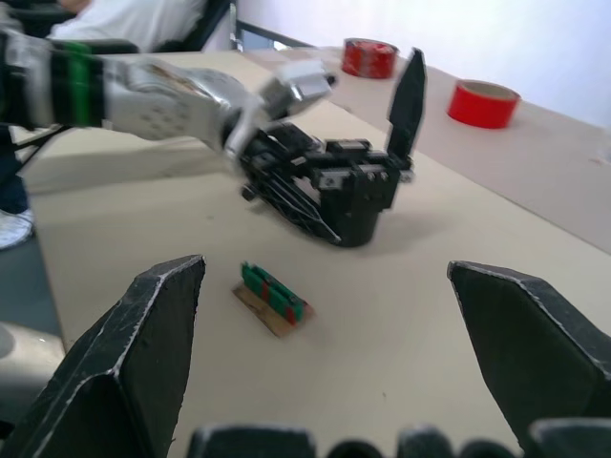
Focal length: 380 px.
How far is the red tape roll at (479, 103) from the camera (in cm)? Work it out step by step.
True span ≈ 9.0 cm
Endpoints: (453, 95), (511, 114)
Span in the image = √((511 - 453)² + (114 - 95)²) = 61 px
Distance from the camera = focal length × true span / span in the image = 380 × 9.0 / 61 = 56.1 cm
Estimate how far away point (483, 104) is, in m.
0.536
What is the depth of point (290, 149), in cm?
28.9
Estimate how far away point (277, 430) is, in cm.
4.9
